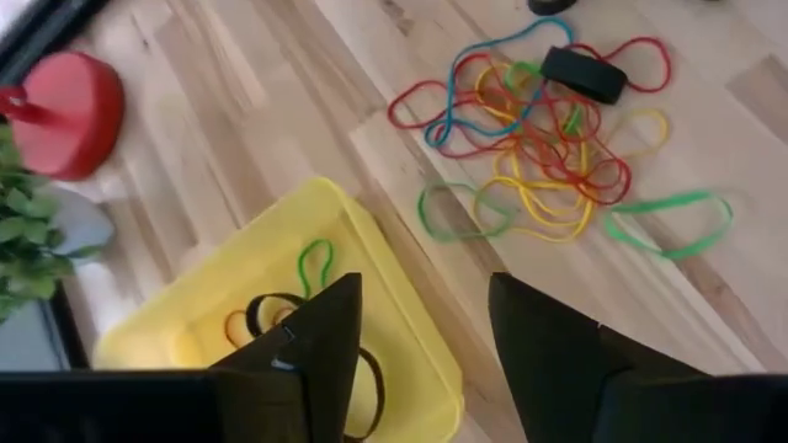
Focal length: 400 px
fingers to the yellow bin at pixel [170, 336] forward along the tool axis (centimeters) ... 22
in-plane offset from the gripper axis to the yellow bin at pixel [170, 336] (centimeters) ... left: 23, down: 17
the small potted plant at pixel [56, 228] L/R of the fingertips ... left
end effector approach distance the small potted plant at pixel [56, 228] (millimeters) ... 225
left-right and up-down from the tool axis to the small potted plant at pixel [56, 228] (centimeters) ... left: 31, down: 7
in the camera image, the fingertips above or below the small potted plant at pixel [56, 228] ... below
